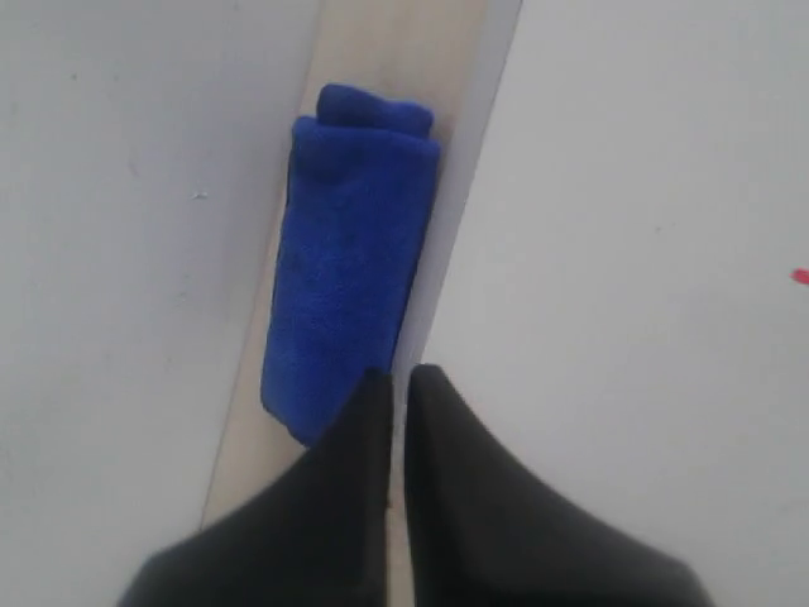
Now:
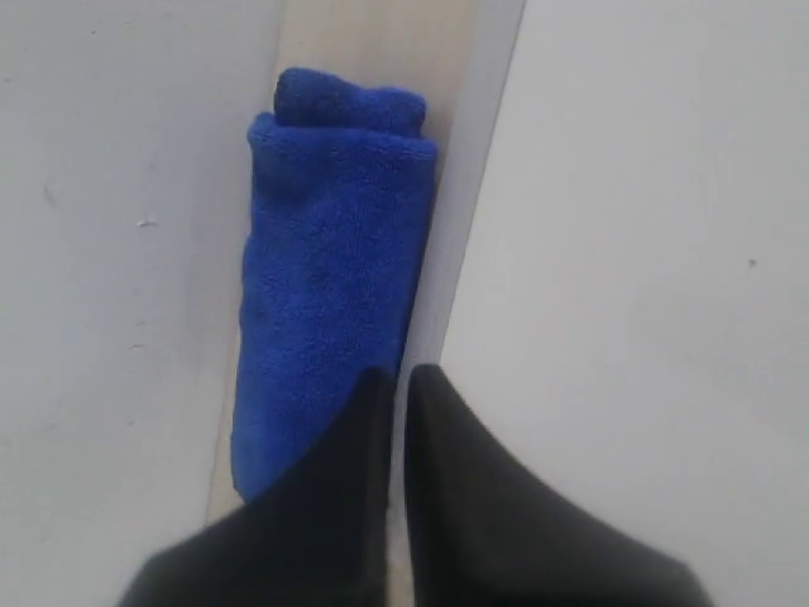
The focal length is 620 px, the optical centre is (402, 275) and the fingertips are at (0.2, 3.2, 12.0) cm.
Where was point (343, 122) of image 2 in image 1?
[371, 124]
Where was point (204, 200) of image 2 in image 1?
[243, 181]
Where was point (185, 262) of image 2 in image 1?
[224, 231]
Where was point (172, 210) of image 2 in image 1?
[220, 186]
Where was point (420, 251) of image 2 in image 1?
[423, 228]
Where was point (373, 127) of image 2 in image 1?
[394, 129]
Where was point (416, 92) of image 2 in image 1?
[426, 106]
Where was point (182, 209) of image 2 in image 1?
[227, 187]
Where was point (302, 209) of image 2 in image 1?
[336, 188]
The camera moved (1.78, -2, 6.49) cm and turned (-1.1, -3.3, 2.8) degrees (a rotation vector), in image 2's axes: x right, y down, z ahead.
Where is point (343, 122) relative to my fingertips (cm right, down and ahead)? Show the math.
Same point in image 1: (371, 124)
Lens distortion: small
With the camera's turn undone = (371, 124) rotated by (1.1, 3.3, -2.8) degrees = (399, 112)
Disparity in x = 399 - 343 = 56 px
Pixels from centre = 399 - 402 = -3 px
Depth = (focal length * move right - pixels from centre * move ahead) / disparity = (620 * 1.78 - (-3) * 6.49) / 56 = (1103.6 - (-19.47)) / 56 = 1123.07 / 56 = 20.1 cm
Right of the camera = (x - centre x) * depth / focal length = (343 - 402) * 20.1 / 620 = -1.9 cm
Down from the camera = (y - centre y) * depth / focal length = (122 - 275) * 20.1 / 620 = -5.0 cm
Offset = (right, down, depth) - fingertips = (-1.9, -5.0, 20.1) - (0.2, 3.2, 12.0) = (-2.1, -8.2, 8.1) cm
Between the fingers? no
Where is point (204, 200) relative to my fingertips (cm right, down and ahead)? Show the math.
Same point in image 1: (243, 181)
Lens distortion: small
With the camera's turn undone = (243, 181) rotated by (1.1, 3.3, -2.8) degrees = (276, 177)
Disparity in x = 276 - 204 = 72 px
Pixels from centre = 276 - 402 = -126 px
Depth = (focal length * move right - pixels from centre * move ahead) / disparity = (620 * 1.78 - (-126) * 6.49) / 72 = (1103.6 - (-817.74)) / 72 = 1921.34 / 72 = 26.7 cm
Right of the camera = (x - centre x) * depth / focal length = (204 - 402) * 26.7 / 620 = -8.5 cm
Down from the camera = (y - centre y) * depth / focal length = (200 - 275) * 26.7 / 620 = -3.2 cm
Offset = (right, down, depth) - fingertips = (-8.5, -3.2, 26.7) - (0.2, 3.2, 12.0) = (-8.7, -6.4, 14.7) cm
Between the fingers? no
